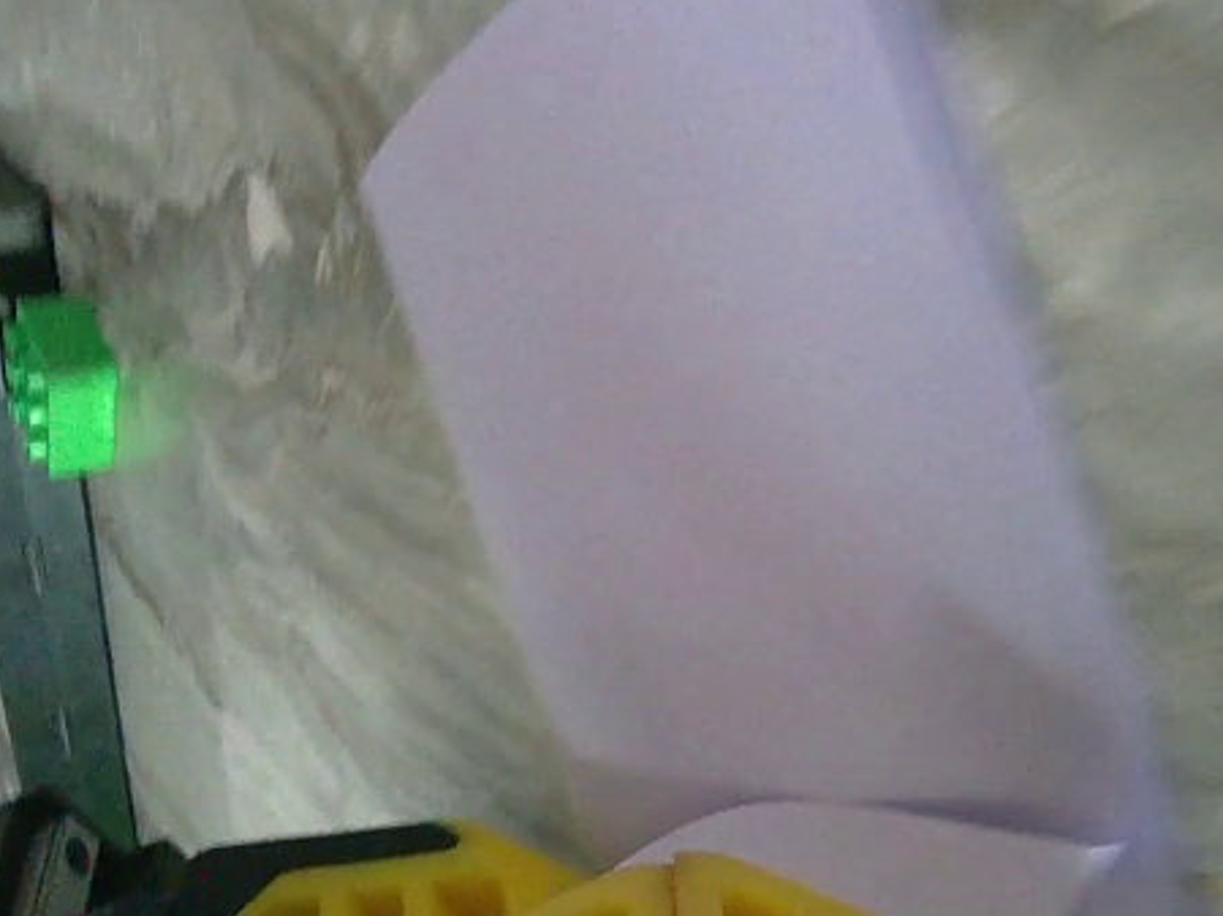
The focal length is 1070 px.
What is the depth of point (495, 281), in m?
0.154
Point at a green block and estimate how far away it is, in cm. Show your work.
Position in the image: (61, 384)
Edges: (53, 296), (73, 477)
Apparent size = √((73 - 53)² + (477 - 296)²) = 182 px
Physical size ≈ 5.8 cm
Depth = focal length · physical size / apparent size = 1070 · 5.8 / 182 = 34.1 cm
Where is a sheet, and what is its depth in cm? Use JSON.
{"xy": [740, 458], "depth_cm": 12.4}
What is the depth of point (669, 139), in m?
0.121
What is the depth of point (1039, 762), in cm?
10.2
